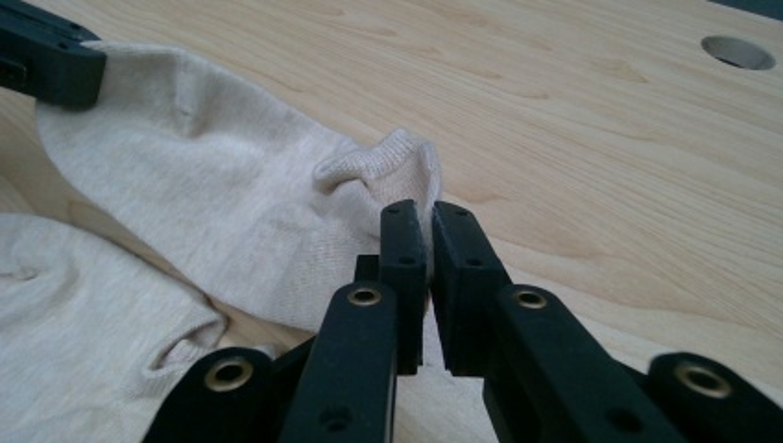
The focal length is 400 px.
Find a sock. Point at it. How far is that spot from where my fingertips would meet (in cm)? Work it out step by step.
Where the fingertips would meet: at (422, 244), depth ≈ 11.2 cm
Sock: at (246, 189), depth ≈ 15.1 cm
Ahead = object depth - fingertip depth = 15.1 - 11.2 = 3.9 cm
Right of the fingertips ≈ -6.3 cm
Down from the fingertips ≈ -1.9 cm
Total distance = sqrt(ahead^2 + right^2 + down^2) = sqrt(3.9^2 + (-6.3)^2 + (-1.9)^2) = 7.6 cm
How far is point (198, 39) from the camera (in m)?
0.27
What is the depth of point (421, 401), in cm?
13.4
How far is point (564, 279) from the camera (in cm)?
16.6
